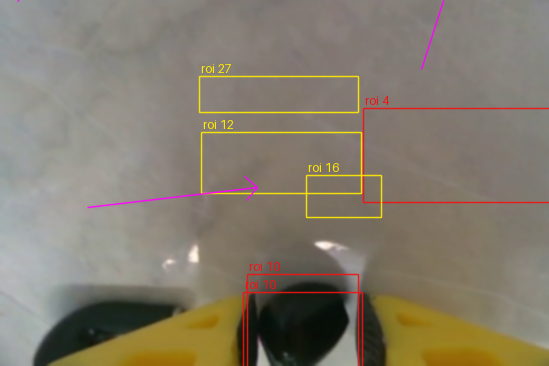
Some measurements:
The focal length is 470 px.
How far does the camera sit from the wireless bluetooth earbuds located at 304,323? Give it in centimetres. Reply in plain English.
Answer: Looks like 8.5cm.
